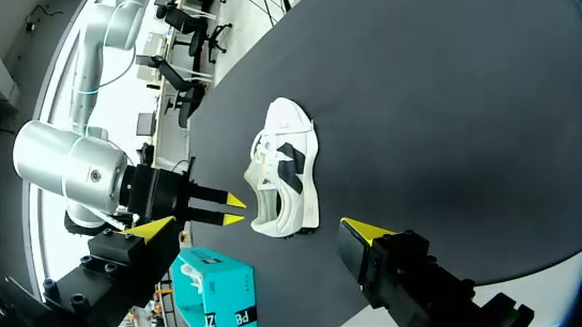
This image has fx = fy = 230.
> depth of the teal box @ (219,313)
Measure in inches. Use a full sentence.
The distance between the lens and the teal box @ (219,313) is 18.2 in.
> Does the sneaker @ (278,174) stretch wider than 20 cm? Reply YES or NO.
NO
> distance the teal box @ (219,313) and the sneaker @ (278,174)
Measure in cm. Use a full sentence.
The direct distance between the teal box @ (219,313) and the sneaker @ (278,174) works out to 43.3 cm.
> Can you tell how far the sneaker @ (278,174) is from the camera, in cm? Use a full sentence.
The camera sees the sneaker @ (278,174) at a depth of 40.2 cm.
